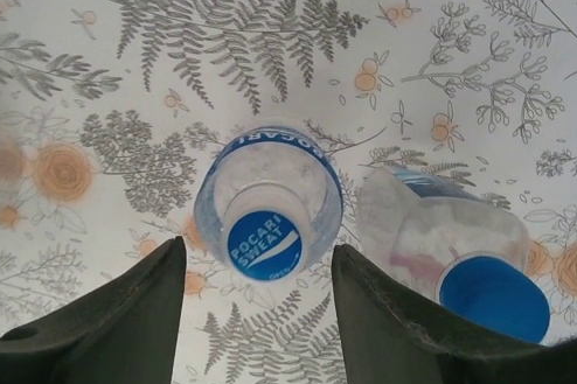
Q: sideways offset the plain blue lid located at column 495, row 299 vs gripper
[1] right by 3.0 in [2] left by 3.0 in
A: 1
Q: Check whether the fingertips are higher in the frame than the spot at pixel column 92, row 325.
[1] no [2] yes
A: 2
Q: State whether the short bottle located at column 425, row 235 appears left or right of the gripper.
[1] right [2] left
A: 1
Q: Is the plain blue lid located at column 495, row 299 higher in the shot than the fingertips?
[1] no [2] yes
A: 1
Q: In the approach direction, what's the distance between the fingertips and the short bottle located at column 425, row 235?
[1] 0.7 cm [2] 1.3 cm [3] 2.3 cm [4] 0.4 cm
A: 3
